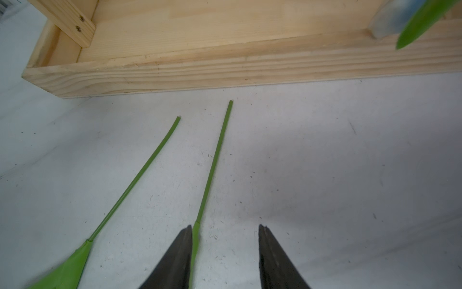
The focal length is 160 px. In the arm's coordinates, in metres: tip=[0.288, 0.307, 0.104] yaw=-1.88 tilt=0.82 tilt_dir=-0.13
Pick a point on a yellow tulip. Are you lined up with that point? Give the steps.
Yellow tulip: at (214, 163)
Going straight down, the gripper lands at: (240, 223)
Error right in the picture ~ -0.030 m
Error up in the picture ~ 0.063 m
Picture right, in the arm's axes = (cos(yaw), sin(yaw)) = (cos(-1.88), sin(-1.88)) = (-0.304, -0.953)
Picture up, in the arm's axes = (-sin(yaw), cos(yaw)) = (0.953, -0.304)
Move = error right * picture right + error up * picture up = -0.030 * (-0.304, -0.953) + 0.063 * (0.953, -0.304) = (0.069, 0.009) m
Target = tip + move = (0.288, 0.307) + (0.069, 0.009) = (0.357, 0.316) m
Distance to move = sqrt(0.069**2 + 0.009**2) = 0.070 m
Lined up (within 0.02 m)? 0.070 >= 0.02, so no
